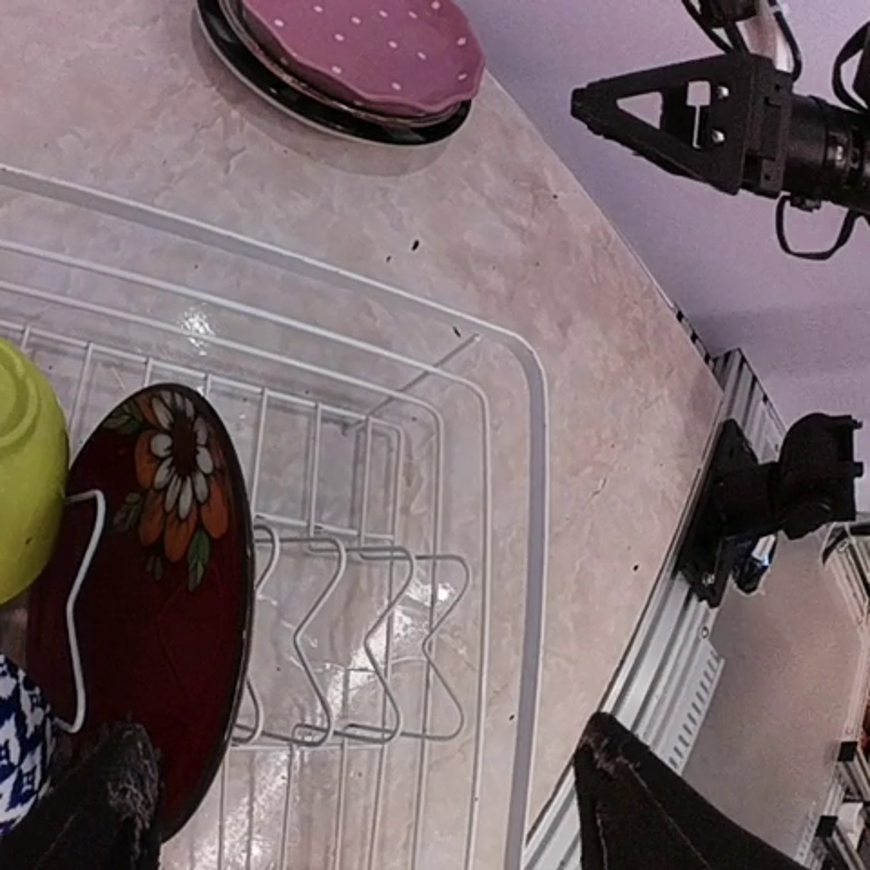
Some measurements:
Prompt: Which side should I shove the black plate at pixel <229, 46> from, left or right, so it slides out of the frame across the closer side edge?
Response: right

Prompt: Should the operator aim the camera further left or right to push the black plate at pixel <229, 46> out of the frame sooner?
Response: right

